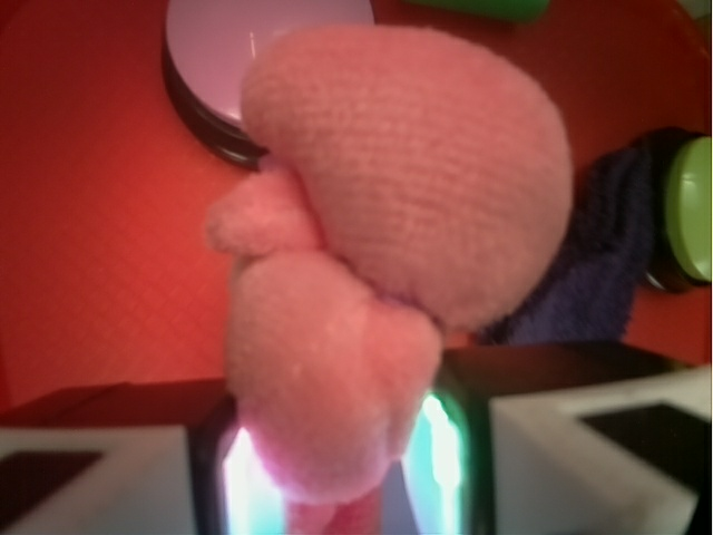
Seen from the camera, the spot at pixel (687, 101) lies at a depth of 18 cm.
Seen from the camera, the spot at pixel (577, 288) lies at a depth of 15 cm.
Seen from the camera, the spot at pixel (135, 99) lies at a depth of 14 cm.
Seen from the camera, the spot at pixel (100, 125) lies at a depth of 14 cm.
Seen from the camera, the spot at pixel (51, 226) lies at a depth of 14 cm.
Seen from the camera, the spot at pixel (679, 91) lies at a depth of 18 cm.
